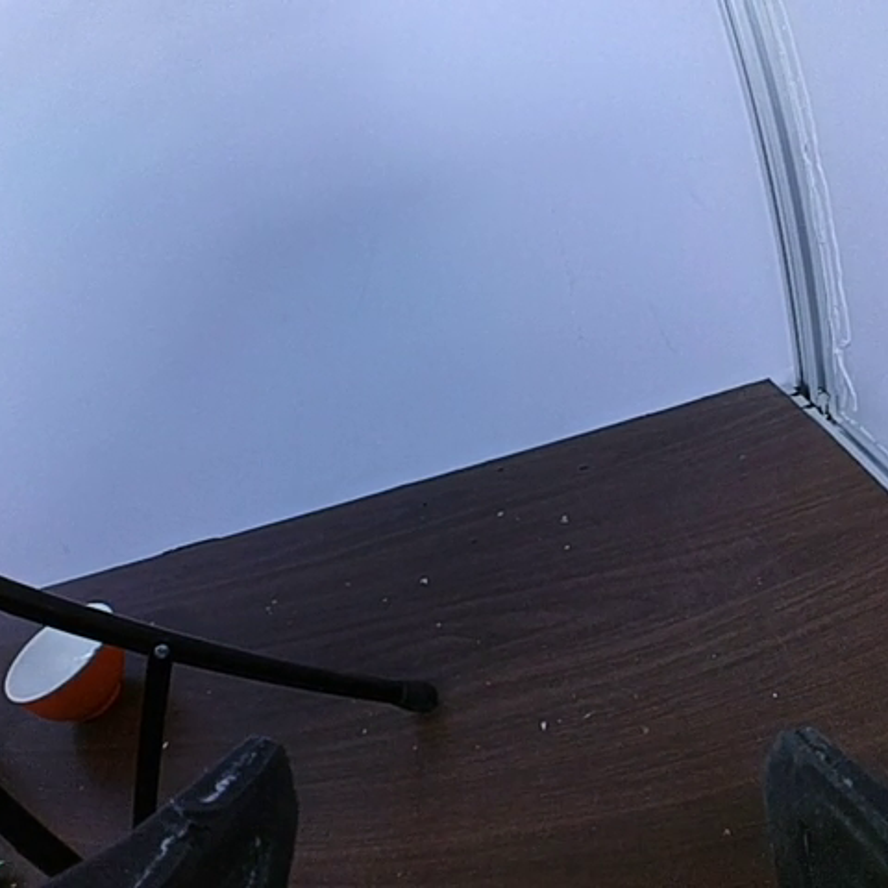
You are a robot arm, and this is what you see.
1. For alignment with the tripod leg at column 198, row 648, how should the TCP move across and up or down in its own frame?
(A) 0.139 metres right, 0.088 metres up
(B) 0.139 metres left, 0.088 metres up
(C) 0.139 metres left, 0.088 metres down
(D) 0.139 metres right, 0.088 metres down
C
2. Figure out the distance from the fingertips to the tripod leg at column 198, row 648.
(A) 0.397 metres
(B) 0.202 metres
B
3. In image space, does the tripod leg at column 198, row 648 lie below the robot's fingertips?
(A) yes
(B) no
B
